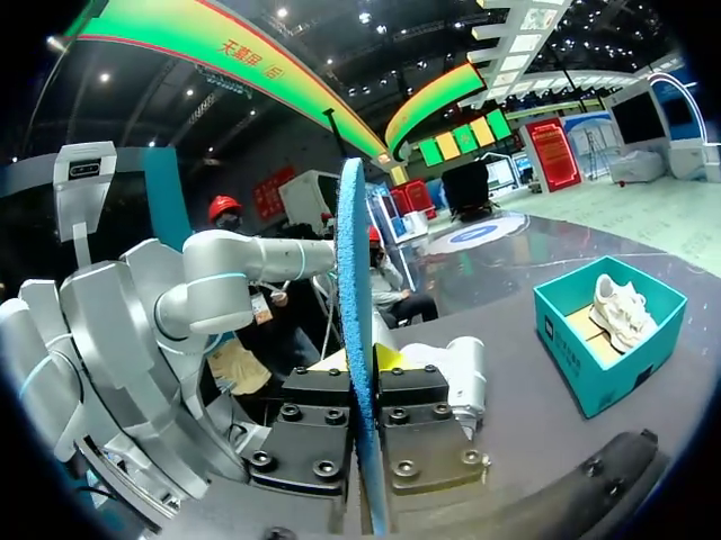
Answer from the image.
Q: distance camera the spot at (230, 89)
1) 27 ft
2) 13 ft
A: 2)
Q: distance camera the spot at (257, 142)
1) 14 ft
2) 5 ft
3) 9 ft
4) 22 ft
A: 4)
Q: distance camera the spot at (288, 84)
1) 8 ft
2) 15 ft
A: 2)
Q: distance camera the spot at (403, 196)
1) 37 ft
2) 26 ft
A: 2)
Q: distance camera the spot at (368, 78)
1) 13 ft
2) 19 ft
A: 2)
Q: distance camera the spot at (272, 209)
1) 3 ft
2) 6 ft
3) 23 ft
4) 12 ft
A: 3)
